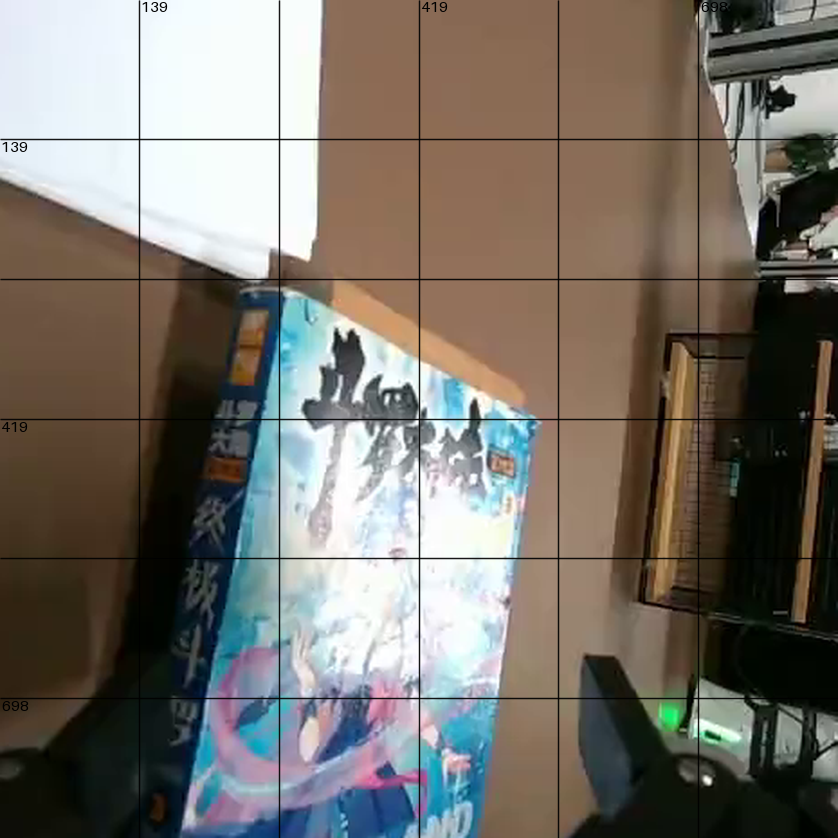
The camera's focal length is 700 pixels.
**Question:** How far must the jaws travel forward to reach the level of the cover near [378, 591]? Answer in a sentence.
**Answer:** For the fingertips to be even with the cover near [378, 591], the arm must advance 1.6 in.

